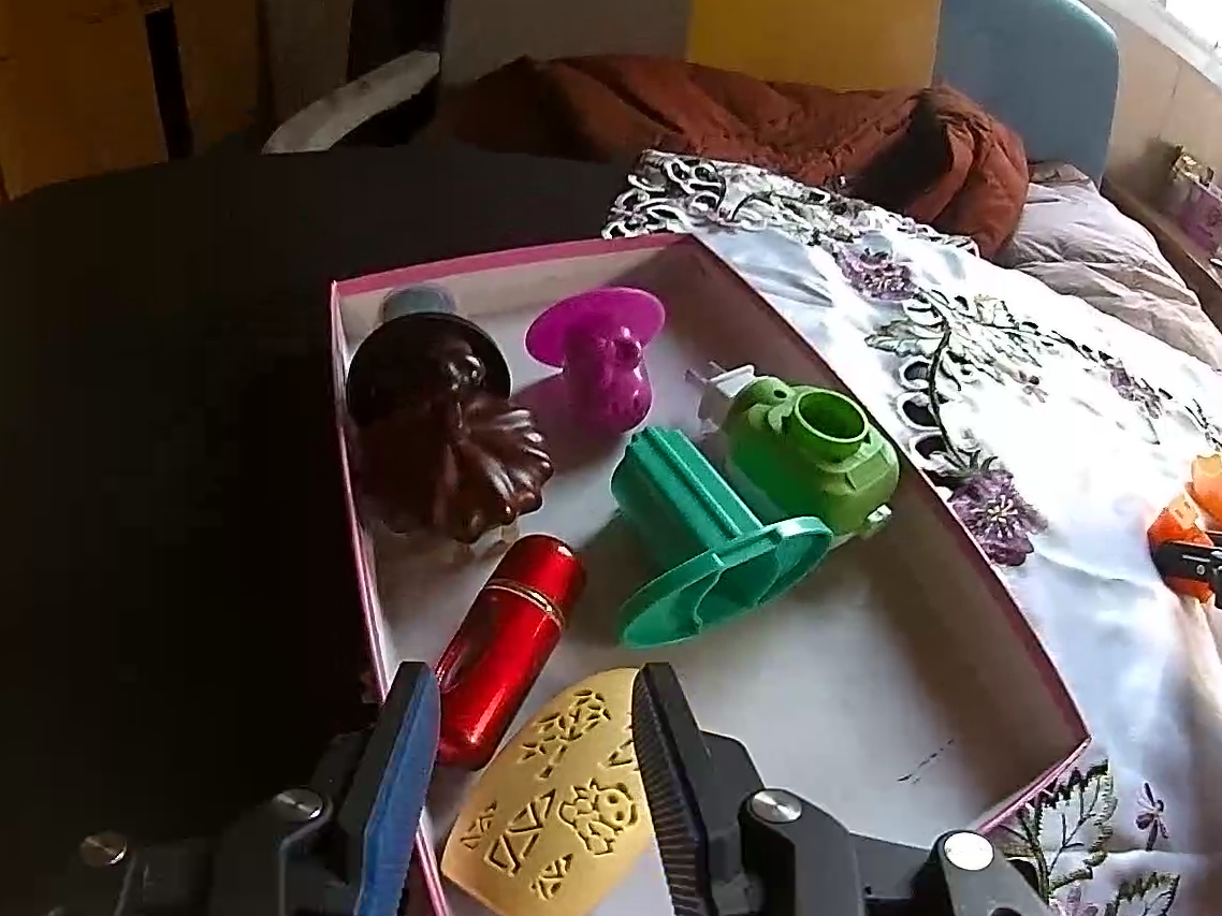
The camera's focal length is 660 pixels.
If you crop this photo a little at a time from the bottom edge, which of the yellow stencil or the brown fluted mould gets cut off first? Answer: the yellow stencil
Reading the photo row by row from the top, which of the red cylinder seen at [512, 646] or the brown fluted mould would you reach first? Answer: the brown fluted mould
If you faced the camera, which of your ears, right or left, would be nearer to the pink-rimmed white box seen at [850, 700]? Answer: left
